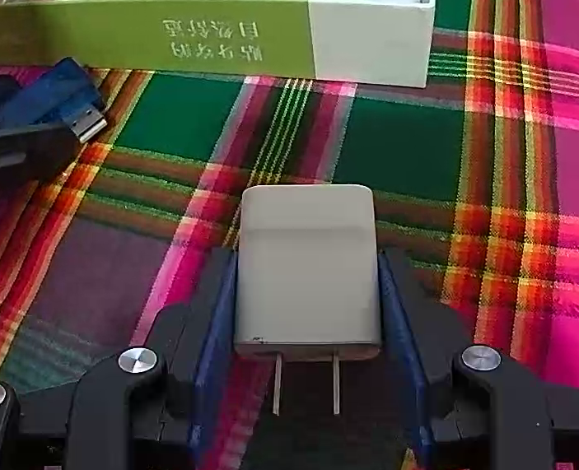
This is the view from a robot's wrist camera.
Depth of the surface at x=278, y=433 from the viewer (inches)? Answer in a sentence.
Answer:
The camera sees the surface at x=278, y=433 at a depth of 4.6 inches.
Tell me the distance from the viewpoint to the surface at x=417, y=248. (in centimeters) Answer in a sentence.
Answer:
The range from the camera to the surface at x=417, y=248 is 13.4 centimeters.
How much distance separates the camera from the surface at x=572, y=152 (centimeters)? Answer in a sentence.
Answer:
The surface at x=572, y=152 is at a depth of 14.1 centimeters.
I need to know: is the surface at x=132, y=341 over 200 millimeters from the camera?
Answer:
no
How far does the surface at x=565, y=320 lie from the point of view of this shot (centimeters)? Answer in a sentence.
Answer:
In camera coordinates, the surface at x=565, y=320 has a depth of 11.8 centimeters.
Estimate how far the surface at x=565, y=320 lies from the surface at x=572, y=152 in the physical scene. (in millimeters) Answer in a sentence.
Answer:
The surface at x=565, y=320 lies at a distance from the surface at x=572, y=152 of about 56 millimeters.
